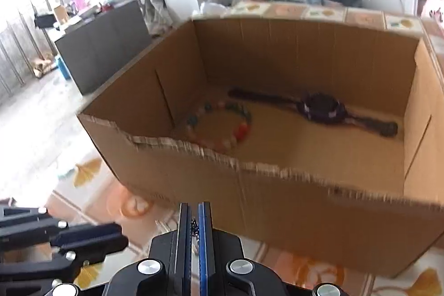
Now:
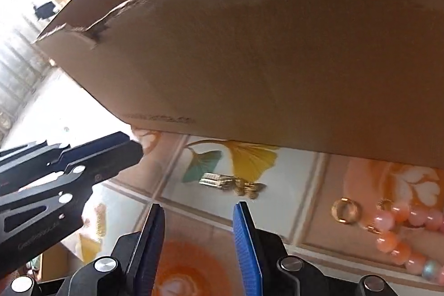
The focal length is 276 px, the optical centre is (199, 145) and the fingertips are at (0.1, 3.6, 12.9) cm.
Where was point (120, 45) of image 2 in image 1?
[155, 157]
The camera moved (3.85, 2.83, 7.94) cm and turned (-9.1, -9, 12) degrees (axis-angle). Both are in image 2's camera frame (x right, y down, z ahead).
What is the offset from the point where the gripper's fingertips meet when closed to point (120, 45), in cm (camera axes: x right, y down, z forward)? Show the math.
In image 1: (155, 157)
Lens distortion: too large to triangulate
Depth ≈ 11.7 cm
Right of the camera ≈ -3.6 cm
Down from the camera ≈ -4.6 cm
From the fingertips = (right, down, depth) − fingertips = (-3.6, -4.6, 11.7) − (0.1, 3.6, 12.9) = (-3.7, -8.2, -1.2) cm
Would closing now pinch that exact spot? no
